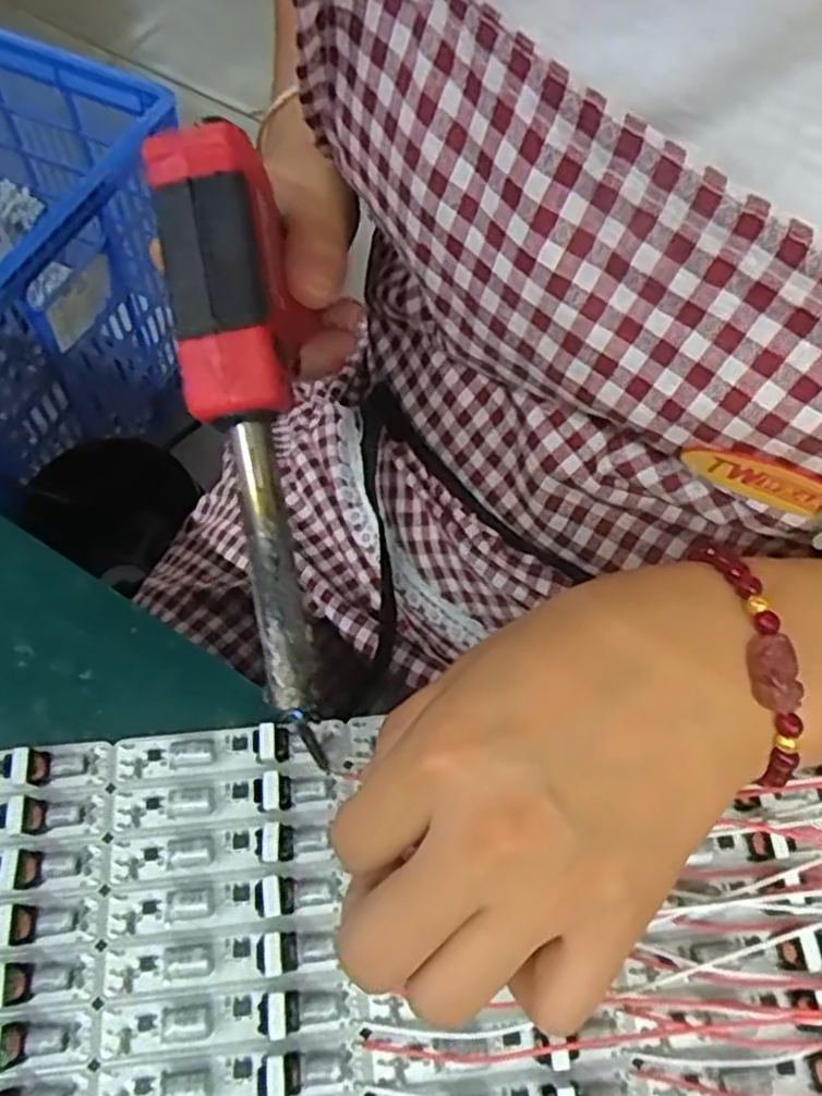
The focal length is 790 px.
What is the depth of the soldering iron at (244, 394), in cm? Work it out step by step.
Edges: (207, 121), (322, 770)
Real size across the line of sight: about 19.2 cm
Size in pixels = sqrt((322 - 207)^2 + (770 - 121)^2) = 659 px
Depth = focal length * real size / size in pixels = 790 * 19.2 / 659 = 23.0 cm
